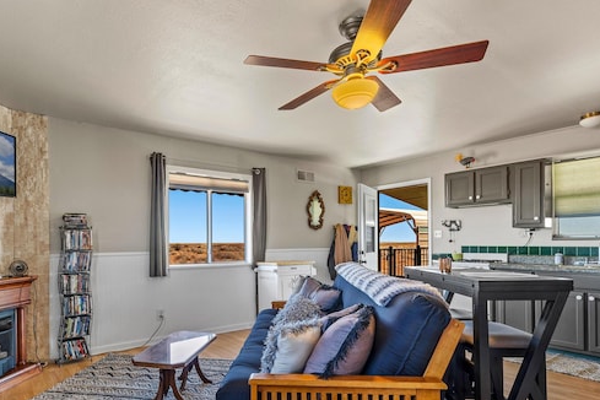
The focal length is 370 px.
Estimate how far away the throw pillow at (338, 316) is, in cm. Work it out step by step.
Endpoints: (322, 328), (362, 304)
Real size ≈ 23.3 cm
Size in pixels = √((362 - 322)² + (328 - 304)²) = 47 px
Depth = focal length · real size / size in pixels = 370 · 23.3 / 47 = 183.4 cm
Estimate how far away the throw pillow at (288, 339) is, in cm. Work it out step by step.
Endpoints: (307, 298), (278, 374)
Real size ≈ 36.0 cm
Size in pixels = √((307 - 278)² + (374 - 298)²) = 81 px
Depth = focal length · real size / size in pixels = 370 · 36.0 / 81 = 164.4 cm
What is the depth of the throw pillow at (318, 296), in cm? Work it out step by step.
Endpoints: (297, 283), (340, 304)
Real size ≈ 35.8 cm
Size in pixels = √((340 - 297)² + (304 - 283)²) = 48 px
Depth = focal length · real size / size in pixels = 370 · 35.8 / 48 = 276.0 cm
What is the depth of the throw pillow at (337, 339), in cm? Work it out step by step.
Endpoints: (362, 305), (326, 377)
Real size ≈ 33.6 cm
Size in pixels = √((362 - 326)² + (377 - 305)²) = 80 px
Depth = focal length · real size / size in pixels = 370 · 33.6 / 80 = 155.4 cm
